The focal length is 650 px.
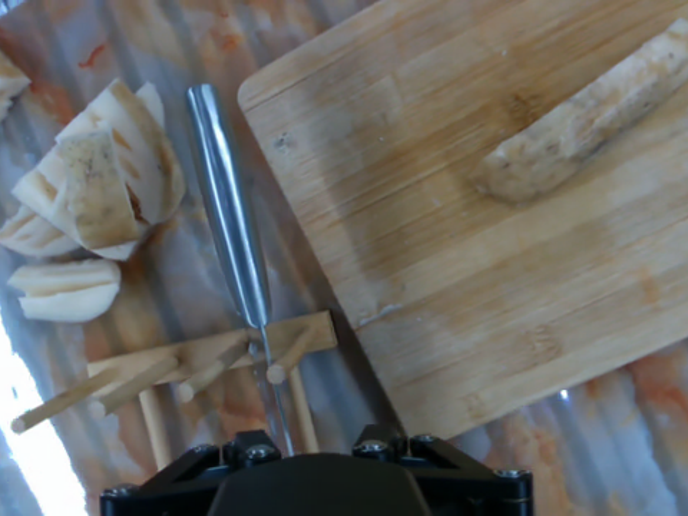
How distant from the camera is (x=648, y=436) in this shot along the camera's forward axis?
37.2 centimetres

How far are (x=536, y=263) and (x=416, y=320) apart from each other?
73mm

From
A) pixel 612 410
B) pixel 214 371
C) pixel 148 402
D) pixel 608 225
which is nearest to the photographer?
pixel 214 371

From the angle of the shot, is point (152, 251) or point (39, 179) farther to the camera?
point (152, 251)

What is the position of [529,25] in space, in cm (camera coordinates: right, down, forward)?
(9.9, -12.4, 35.1)

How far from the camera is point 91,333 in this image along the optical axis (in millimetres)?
417

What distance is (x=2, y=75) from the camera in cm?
39.0

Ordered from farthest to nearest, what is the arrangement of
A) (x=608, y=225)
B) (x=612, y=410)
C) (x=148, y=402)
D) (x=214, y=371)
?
1. (x=148, y=402)
2. (x=612, y=410)
3. (x=608, y=225)
4. (x=214, y=371)

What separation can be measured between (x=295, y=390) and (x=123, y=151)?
0.173 meters

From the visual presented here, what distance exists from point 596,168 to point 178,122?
24.4 centimetres

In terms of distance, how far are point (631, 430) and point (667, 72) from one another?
0.195m

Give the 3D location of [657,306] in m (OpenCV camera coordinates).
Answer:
(0.166, 0.026, 0.351)

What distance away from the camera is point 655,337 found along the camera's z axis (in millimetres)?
353

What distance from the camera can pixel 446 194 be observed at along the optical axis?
36.2cm

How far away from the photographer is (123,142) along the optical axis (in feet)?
1.174

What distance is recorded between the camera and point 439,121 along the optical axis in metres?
0.360

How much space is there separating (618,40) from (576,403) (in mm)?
199

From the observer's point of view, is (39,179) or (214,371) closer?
(214,371)

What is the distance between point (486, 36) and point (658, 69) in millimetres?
87

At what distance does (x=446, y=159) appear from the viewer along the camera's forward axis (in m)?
0.361

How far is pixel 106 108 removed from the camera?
1.161 feet

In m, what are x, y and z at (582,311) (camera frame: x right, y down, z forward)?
(0.129, 0.029, 0.356)

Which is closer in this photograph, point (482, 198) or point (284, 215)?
point (482, 198)
